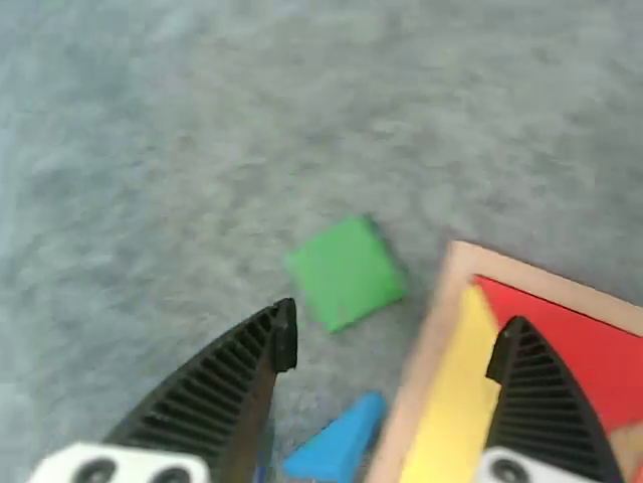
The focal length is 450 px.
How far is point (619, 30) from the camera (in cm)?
18.8
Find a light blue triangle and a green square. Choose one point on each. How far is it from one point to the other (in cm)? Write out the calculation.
Light blue triangle: pixel (329, 457), depth ≈ 18.4 cm
Green square: pixel (347, 276), depth ≈ 19.1 cm
Gap in the image plane ≈ 7.3 cm
Depth gap = 19.1 - 18.4 = 0.7 cm
Distance = sqrt(gap in the image plane^2 + depth gap^2) = sqrt(7.3^2 + 0.7^2) = 7.3 cm
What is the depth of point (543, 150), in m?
0.194
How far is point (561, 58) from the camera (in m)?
0.191
